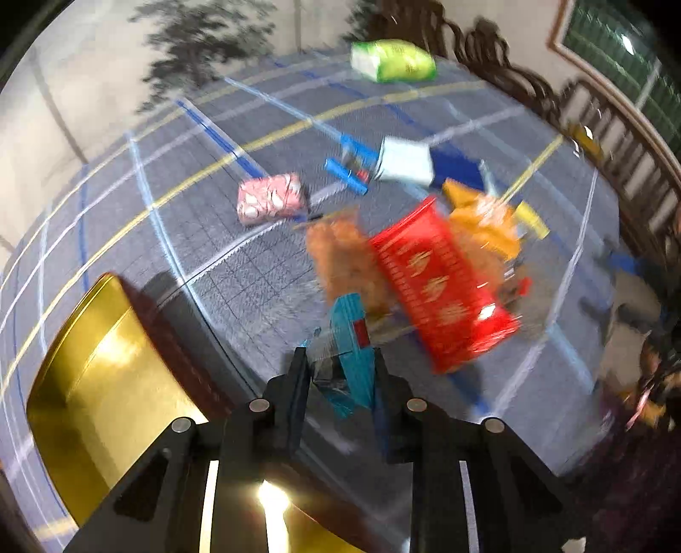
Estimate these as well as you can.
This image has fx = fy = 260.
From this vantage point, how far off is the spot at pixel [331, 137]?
258 mm

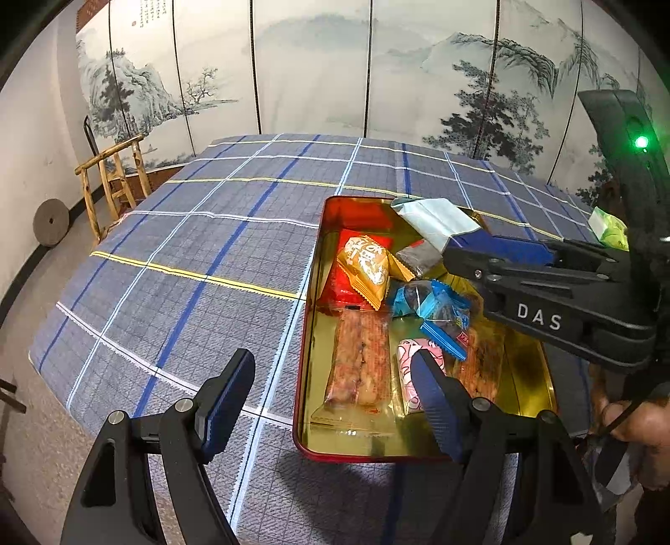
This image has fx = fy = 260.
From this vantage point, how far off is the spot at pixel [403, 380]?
164 mm

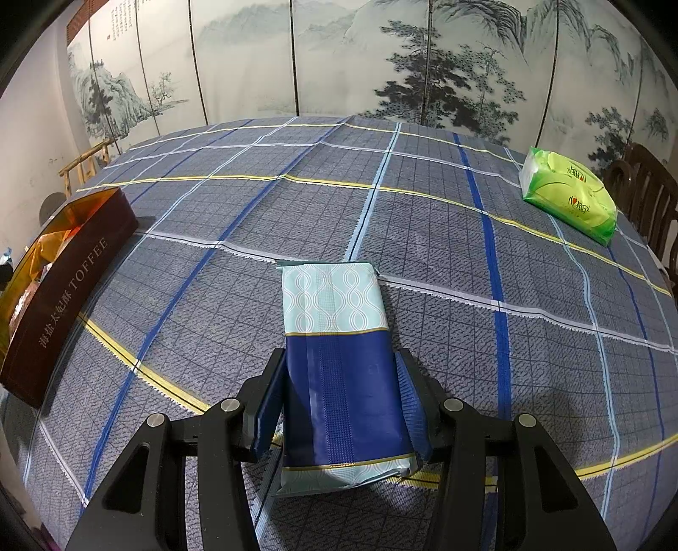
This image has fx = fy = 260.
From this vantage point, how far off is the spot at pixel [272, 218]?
208 mm

